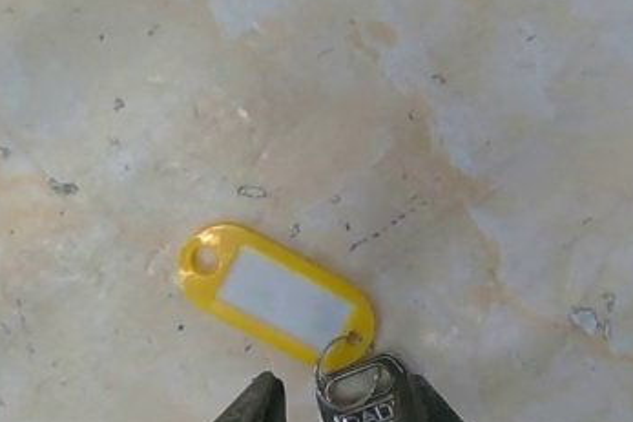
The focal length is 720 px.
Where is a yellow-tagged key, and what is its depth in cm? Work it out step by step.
Position in the image: (241, 276)
Edges: (183, 247), (369, 345)
Apparent size = sqrt((369 - 183)**2 + (345 - 247)**2) = 210 px
Real size ~ 4.9 cm
Depth = focal length * real size / apparent size = 720 * 4.9 / 210 = 16.8 cm
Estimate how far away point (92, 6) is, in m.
0.15
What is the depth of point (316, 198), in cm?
16.5
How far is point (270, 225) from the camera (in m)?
0.17
